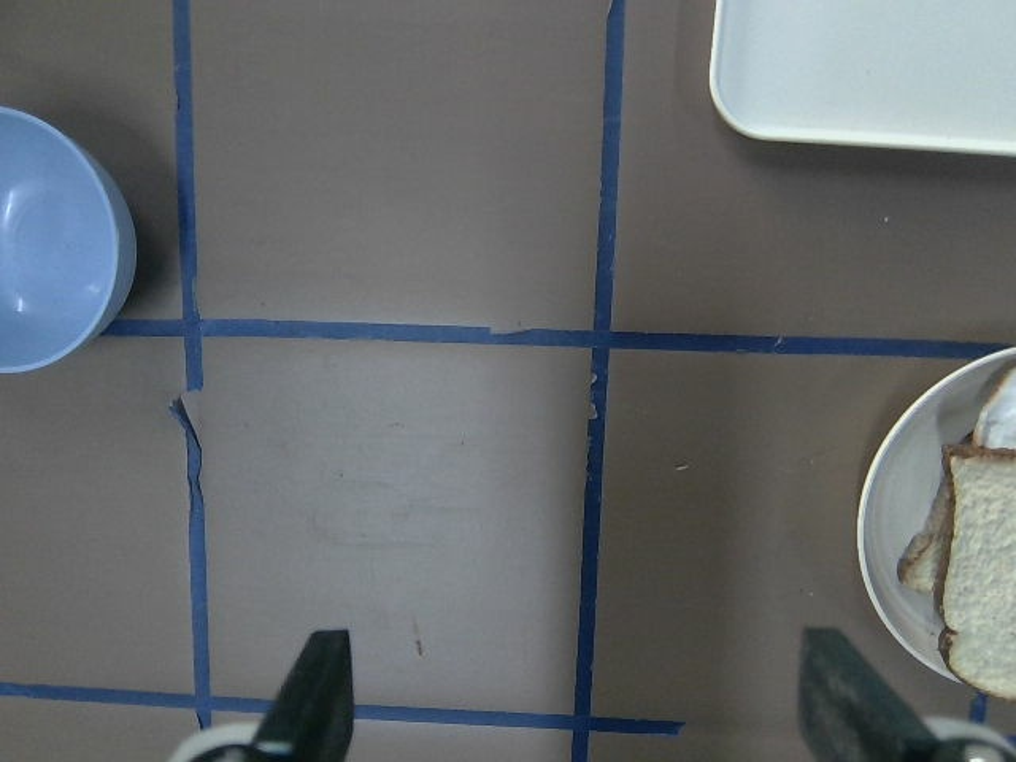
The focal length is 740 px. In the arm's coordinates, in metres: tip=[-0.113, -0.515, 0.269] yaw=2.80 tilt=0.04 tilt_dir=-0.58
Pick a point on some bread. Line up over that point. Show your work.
Bread: at (975, 591)
Going straight down, the gripper lands at: (554, 432)
Gap right in the picture ≈ 0.233 m
Gap up in the picture ≈ -0.089 m
Picture right, in the arm's axes = (cos(yaw), sin(yaw)) = (cos(2.80), sin(2.80)) = (-0.942, 0.335)
Picture up, in the arm's axes = (-sin(yaw), cos(yaw)) = (-0.335, -0.942)
Move = gap right × picture right + gap up × picture up = 0.233 × (-0.942, 0.335) + (-0.089) × (-0.335, -0.942) = (-0.190, 0.162) m
New position = tip + move = (-0.113, -0.515) + (-0.190, 0.162) = (-0.303, -0.353) m
Distance to move = √((-0.190)² + 0.162²) = 0.250 m
Lined up before the move (within 0.02 m)? 0.250 ≥ 0.02, so no
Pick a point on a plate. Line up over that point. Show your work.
Plate: at (900, 484)
Going straight down, the gripper lands at: (554, 432)
Gap right in the picture ≈ 0.200 m
Gap up in the picture ≈ -0.033 m
Picture right, in the arm's axes = (cos(yaw), sin(yaw)) = (cos(2.80), sin(2.80)) = (-0.942, 0.335)
Picture up, in the arm's axes = (-sin(yaw), cos(yaw)) = (-0.335, -0.942)
Move = gap right × picture right + gap up × picture up = 0.200 × (-0.942, 0.335) + (-0.033) × (-0.335, -0.942) = (-0.177, 0.098) m
New position = tip + move = (-0.113, -0.515) + (-0.177, 0.098) = (-0.290, -0.417) m
Distance to move = √((-0.177)² + 0.098²) = 0.202 m
Lined up before the move (within 0.02 m)? 0.202 ≥ 0.02, so no
